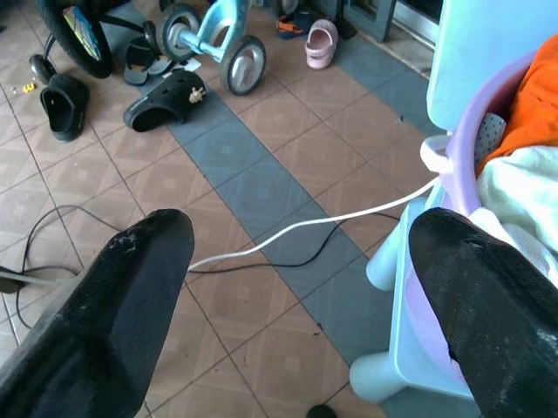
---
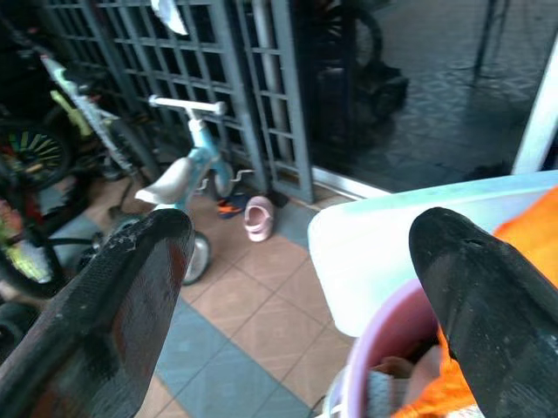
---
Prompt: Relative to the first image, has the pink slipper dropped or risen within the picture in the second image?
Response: Dropped.

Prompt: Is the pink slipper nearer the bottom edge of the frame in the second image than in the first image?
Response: Yes.

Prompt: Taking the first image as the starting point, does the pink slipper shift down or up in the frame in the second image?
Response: Down.

